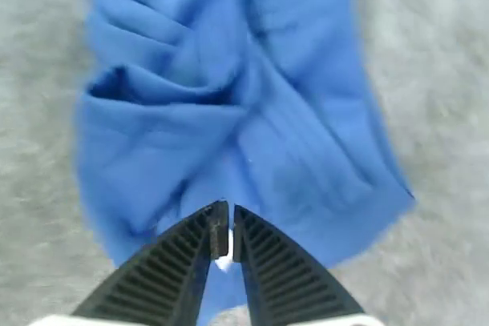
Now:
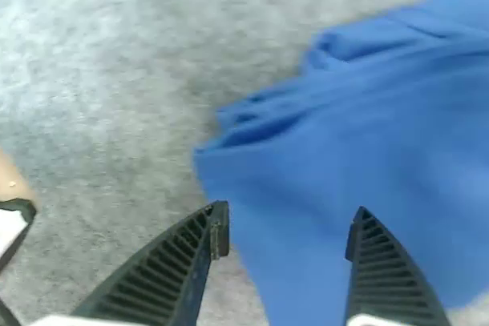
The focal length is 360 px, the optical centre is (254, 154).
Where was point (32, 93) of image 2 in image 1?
out of view
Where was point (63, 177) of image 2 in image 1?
out of view
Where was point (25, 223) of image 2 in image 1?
out of view
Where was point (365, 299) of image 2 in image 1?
on the gripper
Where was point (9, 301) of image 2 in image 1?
out of view
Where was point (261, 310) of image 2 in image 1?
hidden
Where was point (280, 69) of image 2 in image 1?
[76, 20]
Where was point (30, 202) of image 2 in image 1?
out of view
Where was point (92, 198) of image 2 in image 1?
out of view
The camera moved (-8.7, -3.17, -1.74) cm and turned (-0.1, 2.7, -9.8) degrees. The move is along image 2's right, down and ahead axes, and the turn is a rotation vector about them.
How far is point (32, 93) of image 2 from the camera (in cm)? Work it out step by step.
Match in image 1: out of view, so can't triangulate
Depth by eye ~ 17.5 cm
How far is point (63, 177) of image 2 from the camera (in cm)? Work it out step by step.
Match in image 1: out of view, so can't triangulate
Depth by eye ~ 19.4 cm
